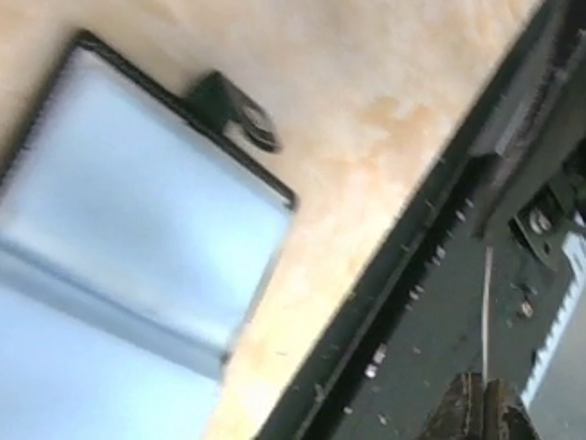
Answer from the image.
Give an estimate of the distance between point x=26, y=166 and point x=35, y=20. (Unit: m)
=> 0.047 m.
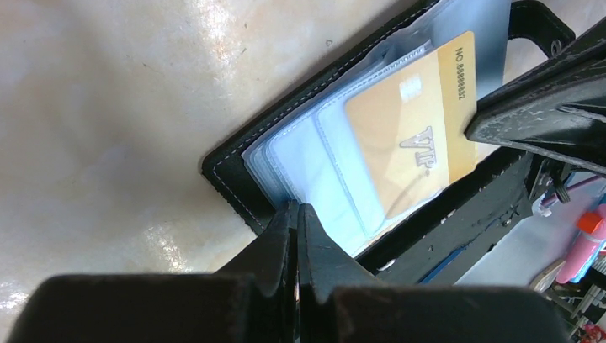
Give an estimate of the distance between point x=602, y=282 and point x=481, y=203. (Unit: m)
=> 4.390 m.
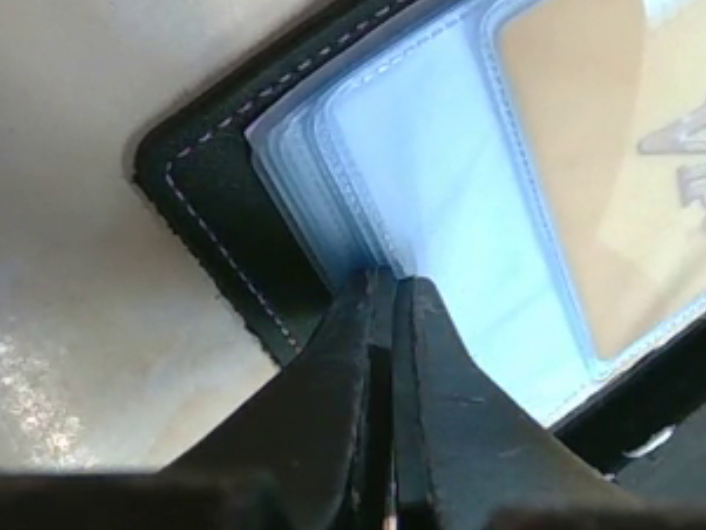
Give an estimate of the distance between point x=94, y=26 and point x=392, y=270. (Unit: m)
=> 0.055 m.
